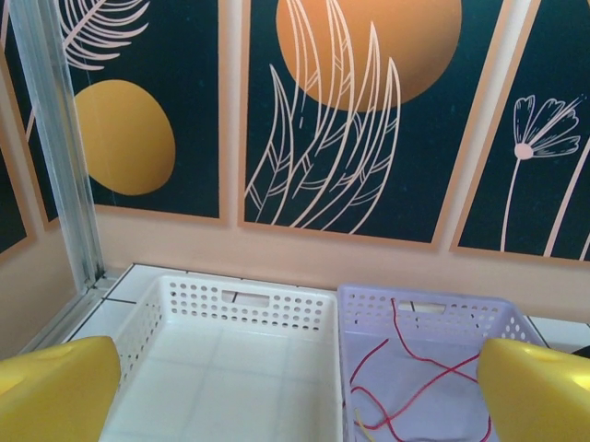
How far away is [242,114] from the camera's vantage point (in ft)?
1.718

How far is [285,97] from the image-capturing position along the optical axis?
0.507 metres

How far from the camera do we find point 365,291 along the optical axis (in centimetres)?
51.9

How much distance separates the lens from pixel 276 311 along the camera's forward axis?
20.29 inches

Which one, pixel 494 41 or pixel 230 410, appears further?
pixel 494 41

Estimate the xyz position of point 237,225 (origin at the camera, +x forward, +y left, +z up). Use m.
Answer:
(0.607, 0.093, -0.003)

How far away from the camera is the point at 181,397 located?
431 millimetres

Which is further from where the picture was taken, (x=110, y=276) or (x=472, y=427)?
(x=110, y=276)

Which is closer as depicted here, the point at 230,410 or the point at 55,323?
the point at 230,410

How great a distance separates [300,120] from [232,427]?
40.1cm

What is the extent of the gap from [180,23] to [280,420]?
51.1 cm

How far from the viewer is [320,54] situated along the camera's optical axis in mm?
479

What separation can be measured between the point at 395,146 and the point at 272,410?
0.385m

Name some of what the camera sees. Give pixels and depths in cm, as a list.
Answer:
- lilac basket (433, 308): 52.8 cm
- white basket (239, 304): 51.5 cm

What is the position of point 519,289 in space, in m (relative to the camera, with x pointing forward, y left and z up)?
(0.615, -0.385, -0.113)

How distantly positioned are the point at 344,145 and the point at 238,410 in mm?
375

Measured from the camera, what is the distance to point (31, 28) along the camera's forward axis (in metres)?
0.467

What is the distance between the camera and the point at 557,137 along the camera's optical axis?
500 mm
